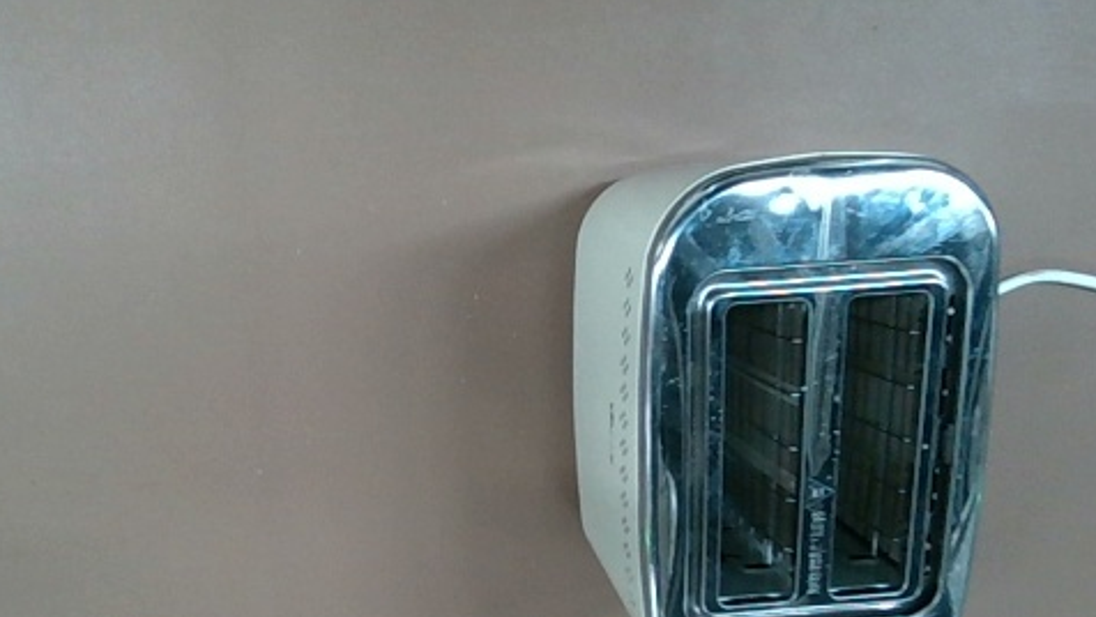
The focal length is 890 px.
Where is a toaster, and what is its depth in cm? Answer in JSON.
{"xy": [809, 422], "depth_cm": 38.5}
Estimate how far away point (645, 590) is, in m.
0.41
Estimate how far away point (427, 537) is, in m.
0.58
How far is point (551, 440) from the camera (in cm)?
56.8
